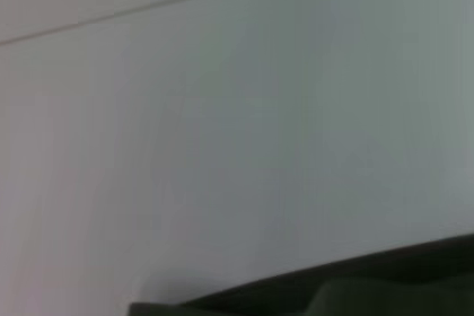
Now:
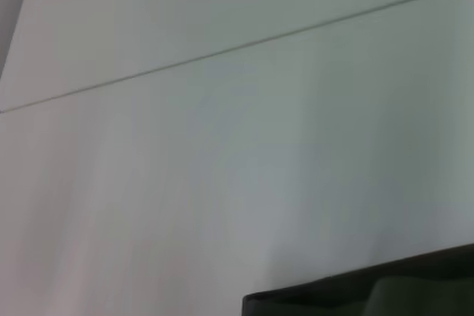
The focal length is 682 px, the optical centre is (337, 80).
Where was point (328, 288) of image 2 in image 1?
[254, 295]
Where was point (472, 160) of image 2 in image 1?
[438, 141]
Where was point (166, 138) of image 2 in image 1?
[54, 114]
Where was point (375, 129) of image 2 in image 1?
[317, 104]
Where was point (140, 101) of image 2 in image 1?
[24, 71]
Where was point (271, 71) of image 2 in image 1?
[189, 37]
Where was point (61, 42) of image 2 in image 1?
out of view
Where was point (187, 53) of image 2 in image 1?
[86, 16]
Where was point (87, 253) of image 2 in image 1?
out of view
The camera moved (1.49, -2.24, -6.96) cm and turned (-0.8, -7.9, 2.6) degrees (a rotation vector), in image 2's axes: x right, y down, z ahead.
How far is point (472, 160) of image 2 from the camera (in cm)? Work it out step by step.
Match in image 1: (438, 141)
Lens distortion: small
Without the rotation = (438, 141) rotated by (0.8, 7.9, -2.6) degrees = (539, 126)
Parallax in x = 539 - 472 = 67 px
Pixels from centre = 539 - 337 = 202 px
Depth = (focal length × move right - pixels from centre × move ahead) / parallax = (682 × 1.49 - 202 × (-6.96)) / 67 = (1016.18 - (-1405.92)) / 67 = 2422.1 / 67 = 36.2 cm
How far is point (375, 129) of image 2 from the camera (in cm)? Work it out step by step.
Match in image 1: (317, 104)
Lens distortion: small
Without the rotation = (317, 104) rotated by (0.8, 7.9, -2.6) degrees = (412, 93)
Parallax in x = 412 - 375 = 37 px
Pixels from centre = 412 - 337 = 75 px
Depth = (focal length × move right - pixels from centre × move ahead) / parallax = (682 × 1.49 - 75 × (-6.96)) / 37 = (1016.18 - (-522)) / 37 = 1538.18 / 37 = 41.6 cm
